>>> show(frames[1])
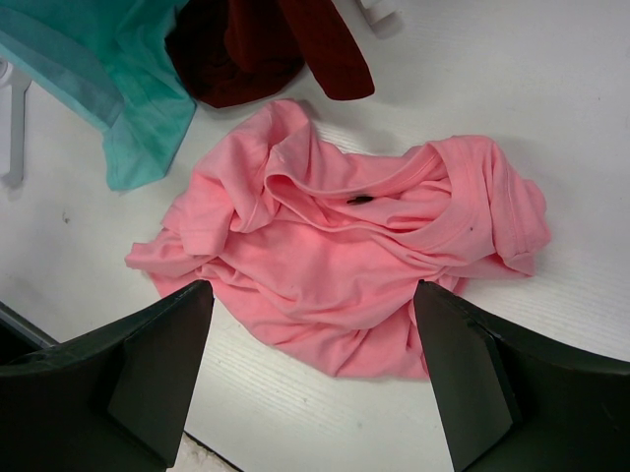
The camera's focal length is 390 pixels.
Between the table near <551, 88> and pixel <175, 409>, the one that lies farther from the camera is the table near <551, 88>.
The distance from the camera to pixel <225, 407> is 38.3 cm.
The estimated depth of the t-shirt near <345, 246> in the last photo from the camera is 35.2 cm.
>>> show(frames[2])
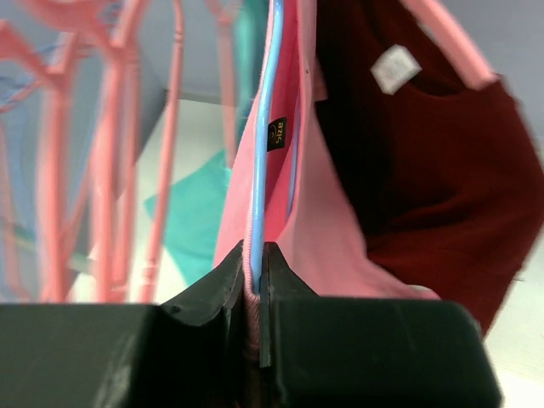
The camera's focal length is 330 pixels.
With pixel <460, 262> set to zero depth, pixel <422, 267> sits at 4.6 cm.
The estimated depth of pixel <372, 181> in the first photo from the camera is 35.9 cm.
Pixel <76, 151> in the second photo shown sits 57.7 cm from the camera.
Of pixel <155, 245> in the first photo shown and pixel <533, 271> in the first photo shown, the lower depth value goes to pixel <533, 271> in the first photo shown.
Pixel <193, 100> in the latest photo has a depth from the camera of 74.0 cm.
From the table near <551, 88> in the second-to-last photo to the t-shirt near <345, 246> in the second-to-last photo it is 22.7 cm.
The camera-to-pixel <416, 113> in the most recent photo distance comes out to 28.6 cm.
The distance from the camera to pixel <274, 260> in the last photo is 11.4 cm.
